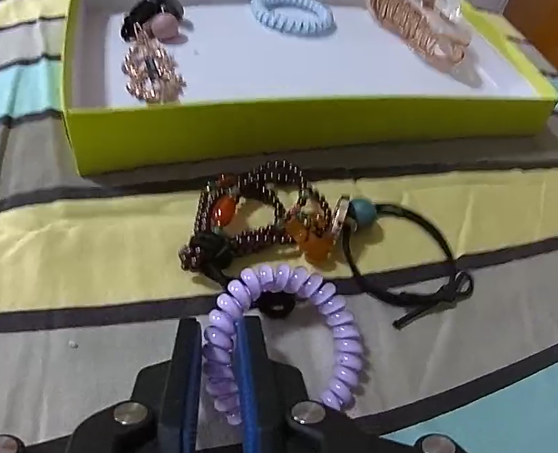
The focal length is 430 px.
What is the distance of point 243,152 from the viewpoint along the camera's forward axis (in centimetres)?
17.9

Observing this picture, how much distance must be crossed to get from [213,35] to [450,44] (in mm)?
151

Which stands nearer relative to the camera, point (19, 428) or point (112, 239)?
point (19, 428)

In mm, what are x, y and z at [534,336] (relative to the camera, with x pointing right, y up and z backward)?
(115, -48, -159)

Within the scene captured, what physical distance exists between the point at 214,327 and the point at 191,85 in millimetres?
126

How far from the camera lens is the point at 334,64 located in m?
0.23

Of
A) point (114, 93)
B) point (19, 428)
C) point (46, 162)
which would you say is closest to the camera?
point (19, 428)

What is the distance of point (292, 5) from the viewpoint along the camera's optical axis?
26.8 cm

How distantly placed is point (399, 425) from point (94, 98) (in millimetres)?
191

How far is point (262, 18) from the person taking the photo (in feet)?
0.80

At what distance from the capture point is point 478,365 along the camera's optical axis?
147mm

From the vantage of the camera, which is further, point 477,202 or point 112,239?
point 477,202

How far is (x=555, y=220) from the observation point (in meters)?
0.20

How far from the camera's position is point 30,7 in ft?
0.76

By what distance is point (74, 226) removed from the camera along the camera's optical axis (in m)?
0.15

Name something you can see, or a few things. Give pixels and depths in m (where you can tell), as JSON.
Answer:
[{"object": "brooch", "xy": [151, 71], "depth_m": 0.196}, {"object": "purple coil", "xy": [285, 340], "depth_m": 0.139}, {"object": "tray", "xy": [313, 136], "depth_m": 0.183}, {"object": "clip", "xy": [420, 26], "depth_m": 0.247}, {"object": "black tie", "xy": [410, 264]}, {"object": "blue coil", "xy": [292, 12], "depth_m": 0.264}]

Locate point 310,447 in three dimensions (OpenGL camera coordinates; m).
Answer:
(0.007, -0.042, -0.073)

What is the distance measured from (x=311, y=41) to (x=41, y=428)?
0.24 m
